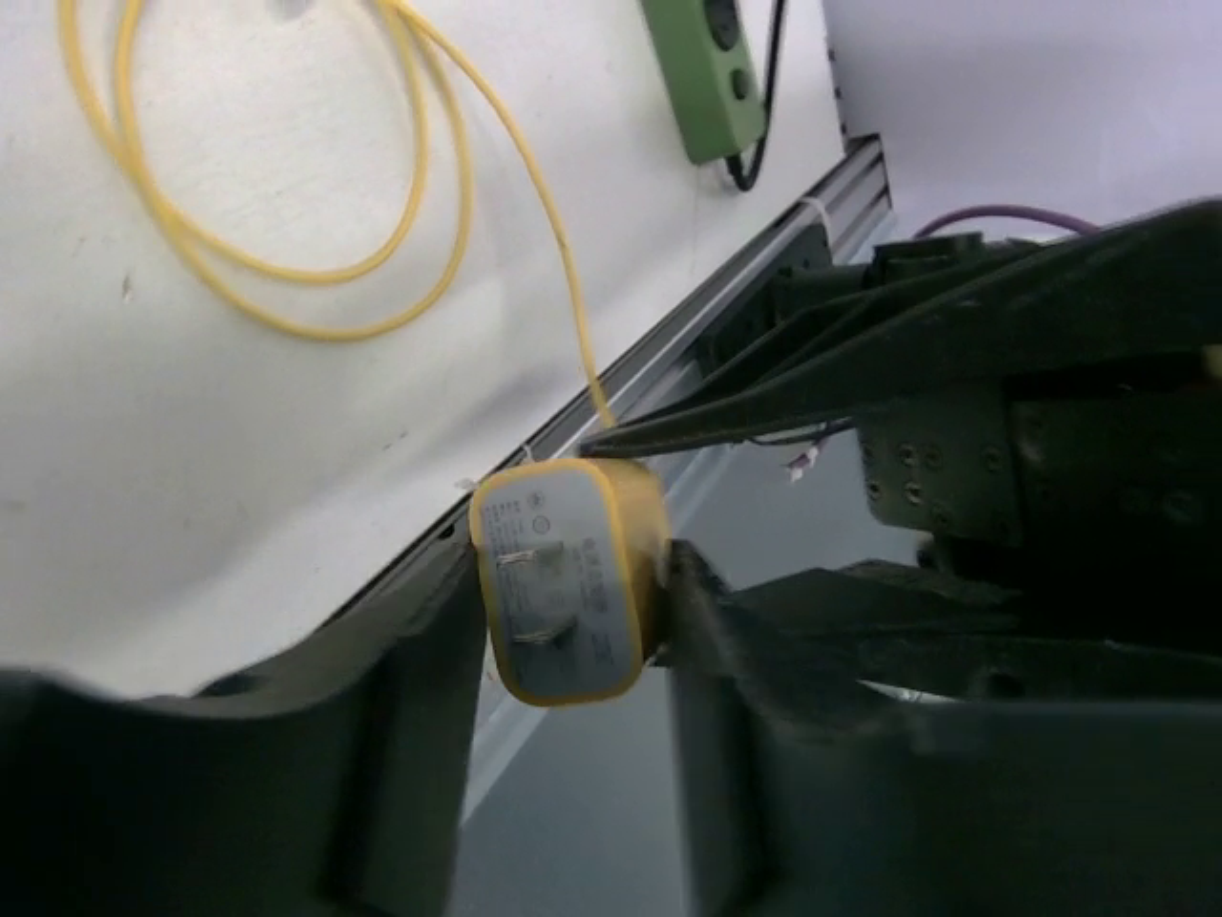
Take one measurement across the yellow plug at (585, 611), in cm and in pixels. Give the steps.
Physical size ~ 4.1 cm
Endpoints: (557, 461), (602, 697)
Apparent size = sqrt((602 - 557)**2 + (697 - 461)**2) = 240 px
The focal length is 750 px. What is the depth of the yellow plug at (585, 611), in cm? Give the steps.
Depth = focal length * physical size / apparent size = 750 * 4.1 / 240 = 12.8 cm
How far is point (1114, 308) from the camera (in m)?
0.114
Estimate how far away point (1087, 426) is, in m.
0.139
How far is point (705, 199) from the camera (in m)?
0.418
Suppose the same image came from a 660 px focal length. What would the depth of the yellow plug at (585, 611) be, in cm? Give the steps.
Depth = focal length * physical size / apparent size = 660 * 4.1 / 240 = 11.3 cm
